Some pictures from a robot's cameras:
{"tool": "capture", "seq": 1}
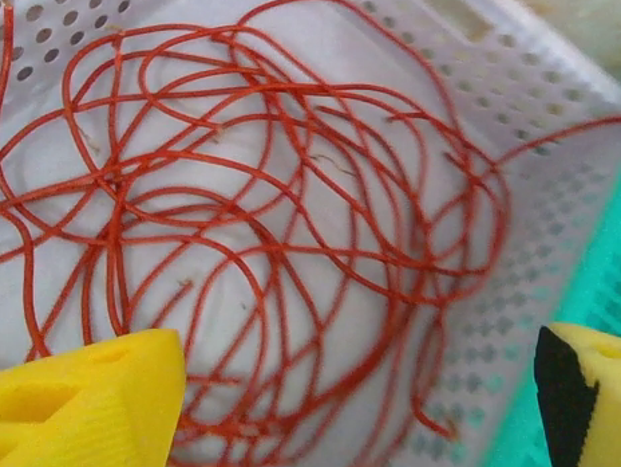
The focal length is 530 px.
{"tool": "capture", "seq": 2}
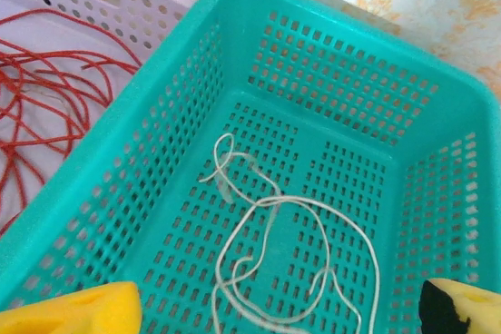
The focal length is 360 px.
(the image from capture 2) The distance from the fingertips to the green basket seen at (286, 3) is 27.1 cm.
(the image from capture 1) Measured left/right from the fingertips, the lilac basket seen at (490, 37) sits 7.1 cm to the right.
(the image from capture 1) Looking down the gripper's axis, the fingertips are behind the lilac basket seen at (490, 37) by 21.4 cm.
